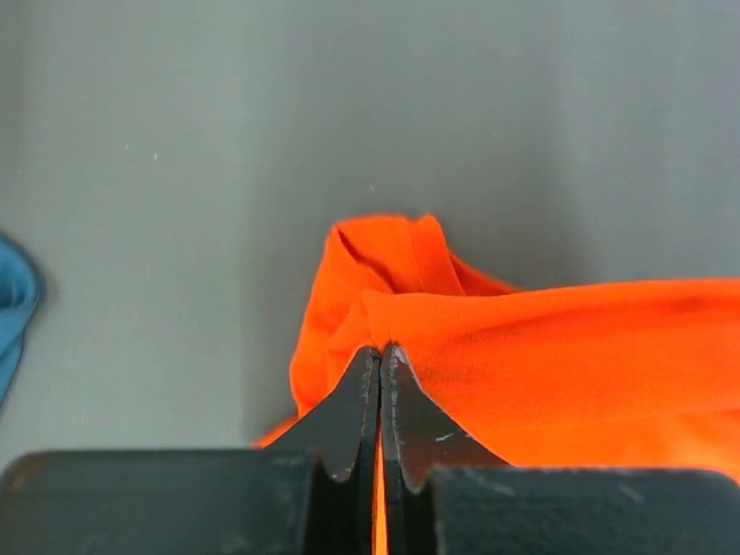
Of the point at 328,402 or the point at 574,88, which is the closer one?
the point at 328,402

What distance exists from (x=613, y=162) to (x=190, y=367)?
260 millimetres

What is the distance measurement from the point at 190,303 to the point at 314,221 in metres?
0.077

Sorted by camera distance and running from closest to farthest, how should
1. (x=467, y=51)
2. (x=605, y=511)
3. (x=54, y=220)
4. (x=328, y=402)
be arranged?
(x=605, y=511)
(x=328, y=402)
(x=54, y=220)
(x=467, y=51)

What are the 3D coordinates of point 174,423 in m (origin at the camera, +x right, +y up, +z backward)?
(-0.101, -0.075, -0.270)

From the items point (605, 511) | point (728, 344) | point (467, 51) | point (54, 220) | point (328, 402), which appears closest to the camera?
point (605, 511)

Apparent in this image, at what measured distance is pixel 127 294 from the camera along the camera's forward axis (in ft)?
0.875

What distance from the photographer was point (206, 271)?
272mm

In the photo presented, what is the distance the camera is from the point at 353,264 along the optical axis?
0.853ft

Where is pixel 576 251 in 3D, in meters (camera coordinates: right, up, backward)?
(0.117, 0.015, -0.297)

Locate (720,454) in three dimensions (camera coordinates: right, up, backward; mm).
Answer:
(143, -72, -208)

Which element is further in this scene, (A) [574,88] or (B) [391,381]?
(A) [574,88]

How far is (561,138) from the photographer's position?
296 mm

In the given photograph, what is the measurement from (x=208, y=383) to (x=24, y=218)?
12.1 cm

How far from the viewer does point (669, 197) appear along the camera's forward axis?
30.4cm

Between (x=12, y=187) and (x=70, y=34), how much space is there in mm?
81

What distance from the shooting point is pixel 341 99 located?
0.919 feet

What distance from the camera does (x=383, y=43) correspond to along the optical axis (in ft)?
0.928

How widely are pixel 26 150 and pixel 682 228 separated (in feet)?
1.173

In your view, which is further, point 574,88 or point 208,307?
point 574,88

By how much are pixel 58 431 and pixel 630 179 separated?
13.26 inches

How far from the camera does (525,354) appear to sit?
0.563 ft

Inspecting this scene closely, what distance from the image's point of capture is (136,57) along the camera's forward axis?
267 mm
